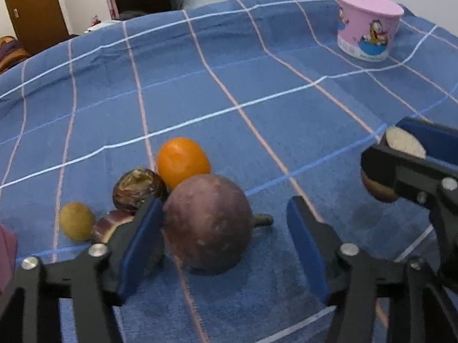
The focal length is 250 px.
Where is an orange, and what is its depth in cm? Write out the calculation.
Pixel: (180, 158)
Edge pixels: (157, 170), (202, 150)
Size in the image = √((202 − 157)² + (170 − 150)²) = 49 px
True size ≈ 3.3 cm
Distance from the camera = focal length × true size / size in the image = 250 × 3.3 / 49 = 16.8 cm
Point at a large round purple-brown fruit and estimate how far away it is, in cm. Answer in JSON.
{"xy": [210, 224], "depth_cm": 10.6}
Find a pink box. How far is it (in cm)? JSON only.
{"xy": [368, 24], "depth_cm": 26.1}
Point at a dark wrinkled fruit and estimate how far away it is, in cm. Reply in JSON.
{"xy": [140, 183], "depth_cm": 15.3}
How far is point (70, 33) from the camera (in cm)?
344.0
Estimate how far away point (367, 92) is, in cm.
23.9
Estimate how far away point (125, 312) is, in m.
0.11
